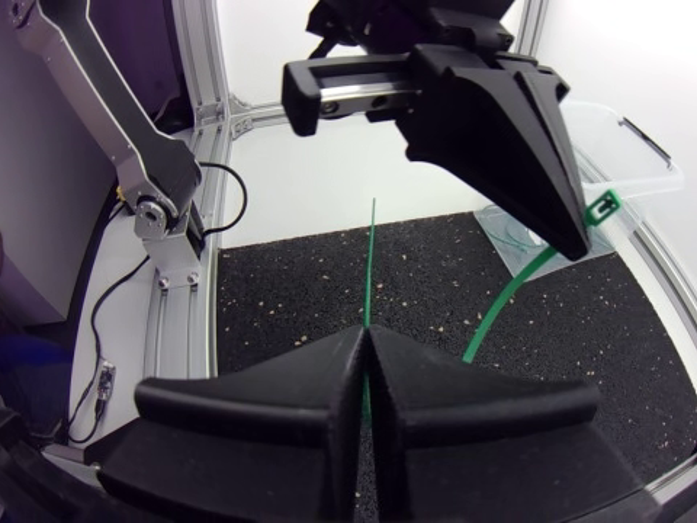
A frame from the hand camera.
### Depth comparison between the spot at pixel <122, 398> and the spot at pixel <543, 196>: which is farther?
The spot at pixel <122, 398> lies farther out.

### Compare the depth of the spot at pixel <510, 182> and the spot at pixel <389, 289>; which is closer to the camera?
The spot at pixel <510, 182> is the nearer one.

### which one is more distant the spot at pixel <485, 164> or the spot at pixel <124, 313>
Probably the spot at pixel <124, 313>.

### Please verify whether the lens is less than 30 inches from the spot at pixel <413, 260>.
Yes.

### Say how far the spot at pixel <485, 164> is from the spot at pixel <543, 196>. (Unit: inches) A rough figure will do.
1 inch or so.

